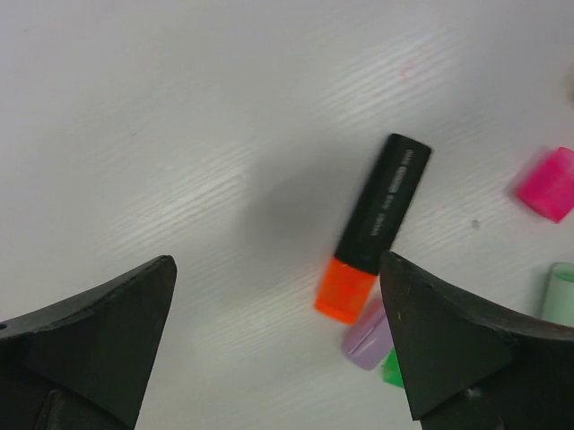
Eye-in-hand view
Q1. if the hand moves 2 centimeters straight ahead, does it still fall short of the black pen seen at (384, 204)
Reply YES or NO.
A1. YES

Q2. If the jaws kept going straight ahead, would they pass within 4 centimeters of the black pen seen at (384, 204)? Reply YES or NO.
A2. NO

